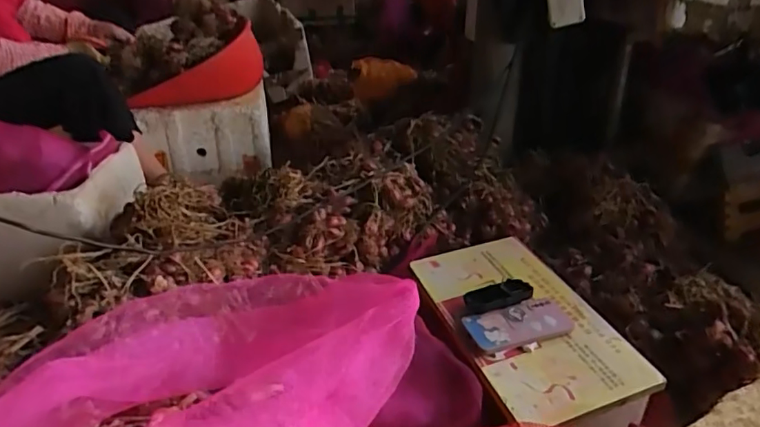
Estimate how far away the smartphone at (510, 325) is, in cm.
82.1
